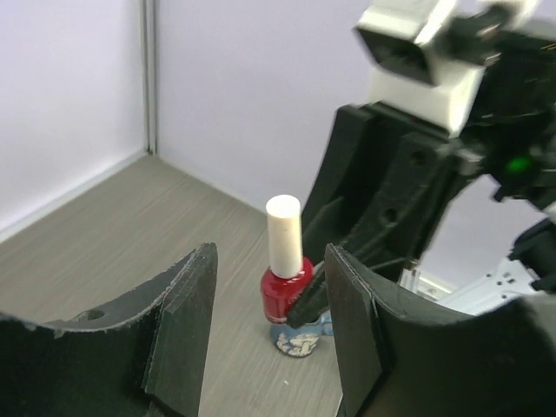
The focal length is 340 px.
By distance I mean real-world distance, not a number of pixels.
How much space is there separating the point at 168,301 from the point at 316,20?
666 mm

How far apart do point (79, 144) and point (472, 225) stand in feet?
2.90

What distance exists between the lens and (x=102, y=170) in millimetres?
863

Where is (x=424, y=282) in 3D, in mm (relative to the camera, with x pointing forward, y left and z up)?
(814, -349, -174)

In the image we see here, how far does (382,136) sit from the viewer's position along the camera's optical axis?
19.3 centimetres

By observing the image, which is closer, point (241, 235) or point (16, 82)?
point (16, 82)

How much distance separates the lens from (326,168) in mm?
204

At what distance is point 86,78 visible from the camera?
2.330 ft

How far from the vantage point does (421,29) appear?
146 mm

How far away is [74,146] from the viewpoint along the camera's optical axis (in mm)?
758

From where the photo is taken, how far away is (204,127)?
2.870 ft

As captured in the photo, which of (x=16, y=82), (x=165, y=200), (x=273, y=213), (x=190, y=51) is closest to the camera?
(x=273, y=213)

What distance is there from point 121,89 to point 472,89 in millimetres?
825

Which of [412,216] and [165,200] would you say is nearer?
[412,216]

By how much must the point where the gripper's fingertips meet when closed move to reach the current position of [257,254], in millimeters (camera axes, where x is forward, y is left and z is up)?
(627, 45, -81)

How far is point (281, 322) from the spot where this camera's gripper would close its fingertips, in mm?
63

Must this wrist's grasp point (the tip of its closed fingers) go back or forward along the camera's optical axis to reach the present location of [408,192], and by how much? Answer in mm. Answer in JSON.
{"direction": "forward", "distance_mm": 22}

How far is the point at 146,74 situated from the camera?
0.84 metres

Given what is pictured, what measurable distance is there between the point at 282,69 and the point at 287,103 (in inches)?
2.83

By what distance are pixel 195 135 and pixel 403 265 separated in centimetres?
79.0

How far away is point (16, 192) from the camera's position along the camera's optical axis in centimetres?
68.0

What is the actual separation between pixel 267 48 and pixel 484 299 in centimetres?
59.5

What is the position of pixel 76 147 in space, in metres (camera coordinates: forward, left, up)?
(0.764, 0.459, 0.143)

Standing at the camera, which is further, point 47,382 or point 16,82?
point 16,82

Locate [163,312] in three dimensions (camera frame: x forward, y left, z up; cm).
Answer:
(7.8, 2.6, -2.3)

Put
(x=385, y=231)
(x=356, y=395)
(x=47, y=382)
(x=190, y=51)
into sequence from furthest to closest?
(x=190, y=51), (x=385, y=231), (x=356, y=395), (x=47, y=382)

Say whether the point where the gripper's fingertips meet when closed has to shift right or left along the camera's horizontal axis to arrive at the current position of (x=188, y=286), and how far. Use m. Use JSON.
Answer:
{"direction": "left", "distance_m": 0.023}
